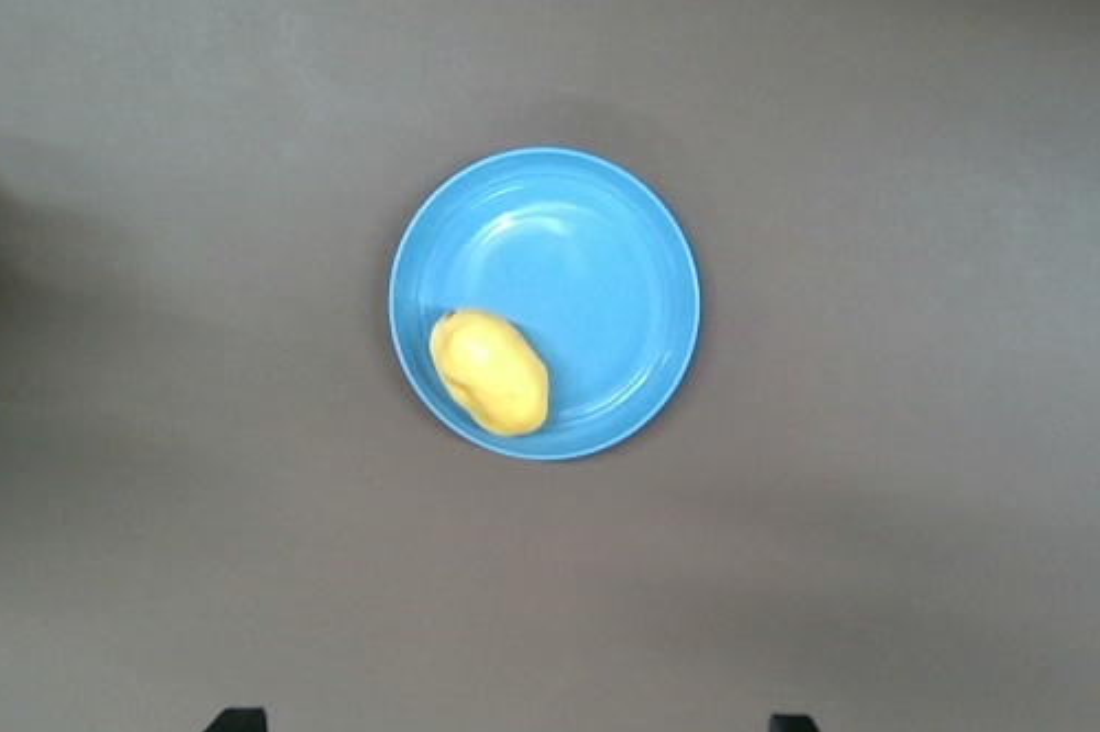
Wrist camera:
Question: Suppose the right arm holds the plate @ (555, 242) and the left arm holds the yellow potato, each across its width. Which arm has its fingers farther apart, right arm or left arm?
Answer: right arm

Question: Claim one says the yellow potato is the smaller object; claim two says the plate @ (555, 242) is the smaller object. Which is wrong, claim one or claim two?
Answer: claim two

